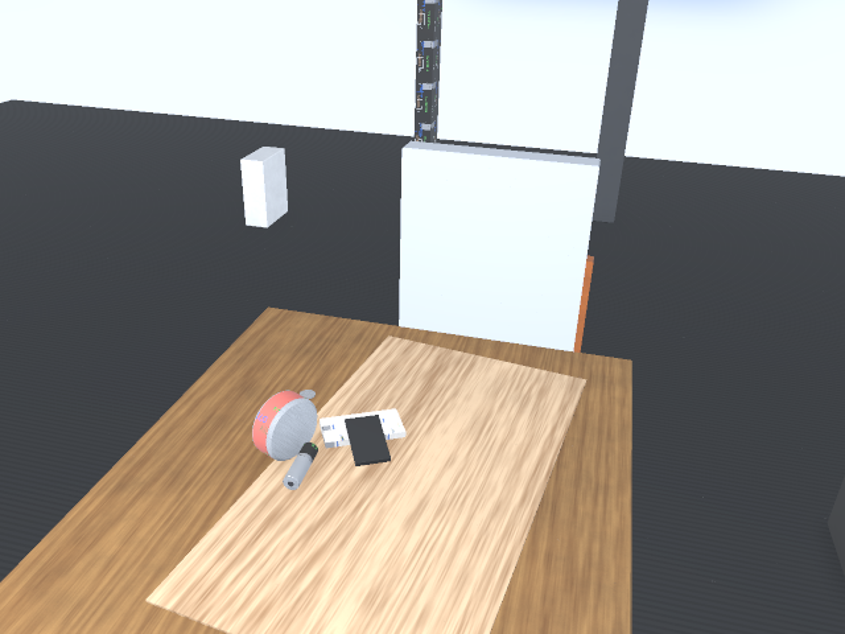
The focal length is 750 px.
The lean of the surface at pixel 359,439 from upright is 79°.
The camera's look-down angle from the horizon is 28°.
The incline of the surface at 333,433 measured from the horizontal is 1°.
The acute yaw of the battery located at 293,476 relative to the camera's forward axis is 11°.
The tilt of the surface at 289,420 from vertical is 0°.
